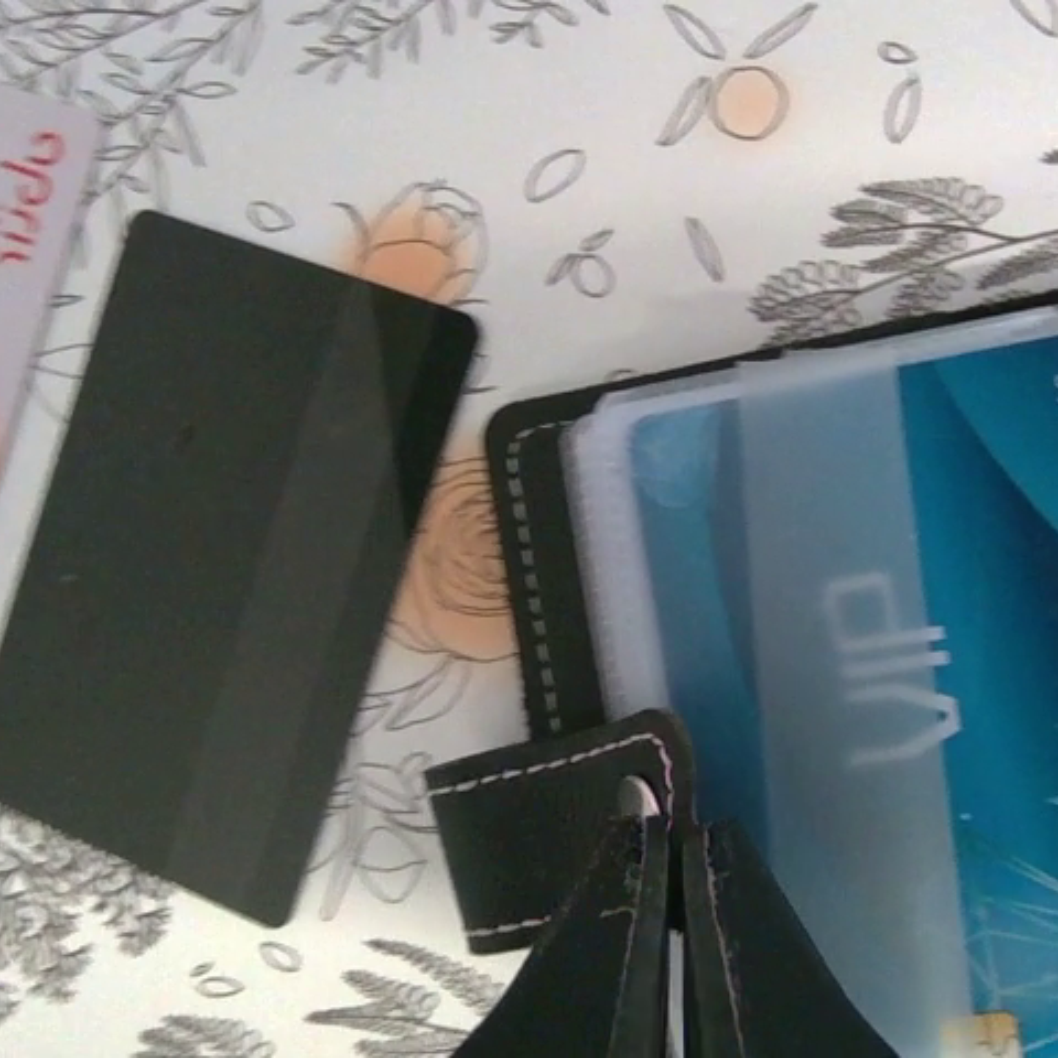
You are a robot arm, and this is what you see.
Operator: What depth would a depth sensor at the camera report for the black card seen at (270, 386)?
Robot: Approximately 13 centimetres
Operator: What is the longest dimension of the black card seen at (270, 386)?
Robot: Approximately 8 centimetres
